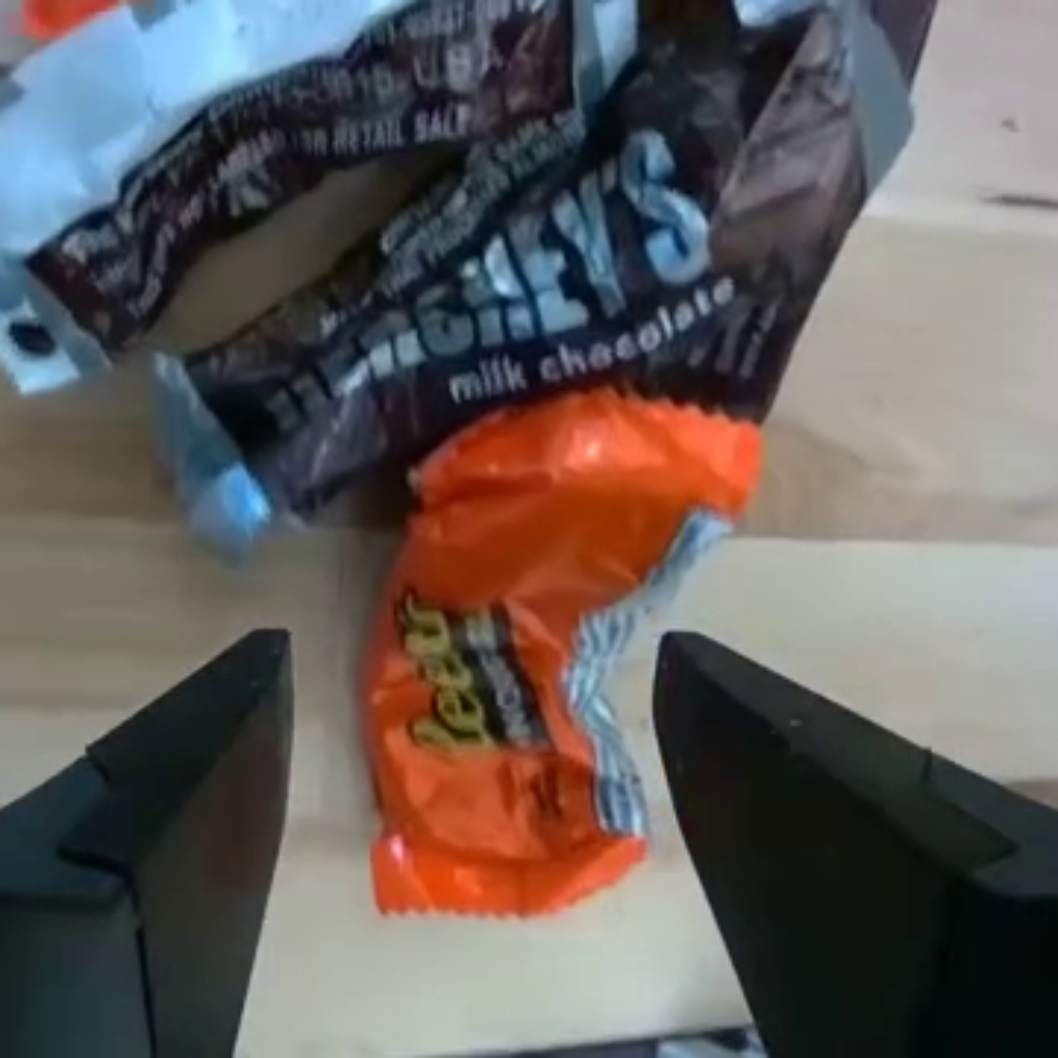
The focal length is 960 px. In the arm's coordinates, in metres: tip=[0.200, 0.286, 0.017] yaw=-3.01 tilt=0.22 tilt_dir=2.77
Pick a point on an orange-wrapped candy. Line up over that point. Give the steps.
Orange-wrapped candy: at (530, 648)
Where the gripper would land: (492, 665)
Gap right in the picture: about 0.004 m
Gap up in the picture: about 0.002 m
Picture right, in the arm's axes = (cos(yaw), sin(yaw)) = (cos(-3.01), sin(-3.01)) = (-0.991, -0.131)
Picture up, in the arm's axes = (-sin(yaw), cos(yaw)) = (0.131, -0.991)
Move = gap right * picture right + gap up * picture up = 0.004 * (-0.991, -0.131) + 0.002 * (0.131, -0.991) = (-0.004, -0.003) m
New position = tip + move = (0.200, 0.286) + (-0.004, -0.003) = (0.196, 0.283) m
Distance to move = sqrt((-0.004)^2 + (-0.003)^2) = 0.005 m
Lined up already (within 0.02 m)? 0.005 < 0.02, so yes
